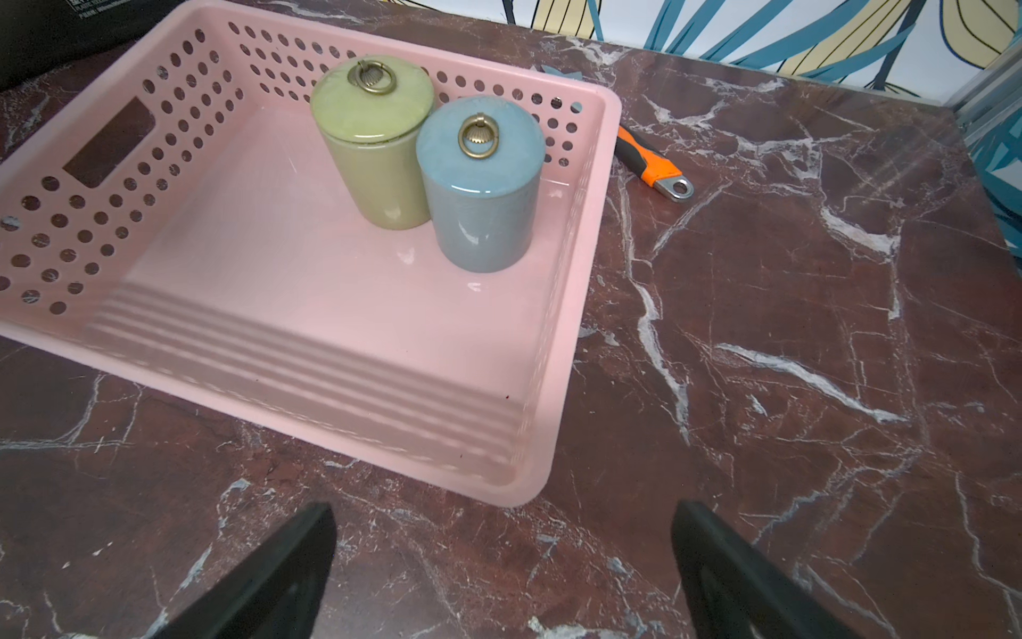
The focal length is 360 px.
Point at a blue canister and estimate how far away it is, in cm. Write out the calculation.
Position in the image: (480, 152)
Edges: (426, 196), (540, 170)
Size in pixels = √((540 − 426)² + (196 − 170)²) = 117 px
Real size ≈ 7.2 cm
Distance from the camera = focal length × real size / size in pixels = 360 × 7.2 / 117 = 22.2 cm
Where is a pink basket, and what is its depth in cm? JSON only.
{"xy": [197, 267], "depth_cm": 27.7}
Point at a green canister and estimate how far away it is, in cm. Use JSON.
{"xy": [374, 94], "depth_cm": 22.0}
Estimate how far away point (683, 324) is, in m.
0.273
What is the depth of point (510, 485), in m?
0.149
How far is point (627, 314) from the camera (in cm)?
27.5
